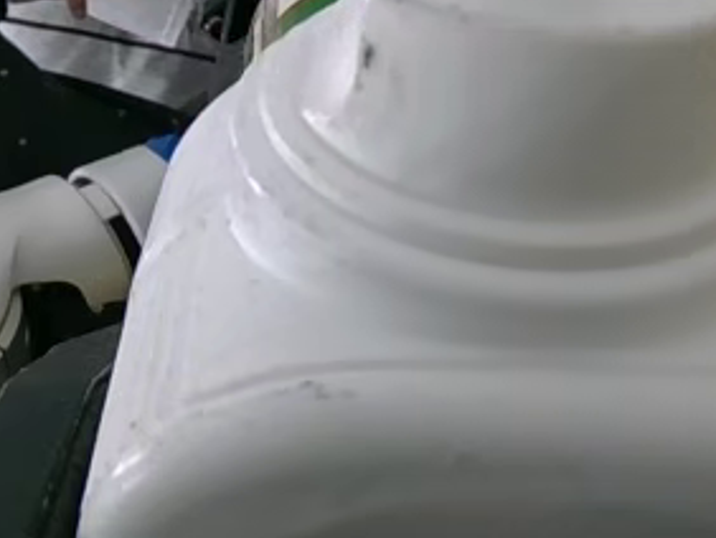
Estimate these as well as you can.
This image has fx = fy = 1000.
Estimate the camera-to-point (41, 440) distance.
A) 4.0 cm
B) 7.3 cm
B)
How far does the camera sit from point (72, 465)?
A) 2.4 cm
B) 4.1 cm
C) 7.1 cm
C)
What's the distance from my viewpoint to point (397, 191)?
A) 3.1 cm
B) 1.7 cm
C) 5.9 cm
C)
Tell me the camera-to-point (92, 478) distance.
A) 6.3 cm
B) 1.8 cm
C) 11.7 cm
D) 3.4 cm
A)
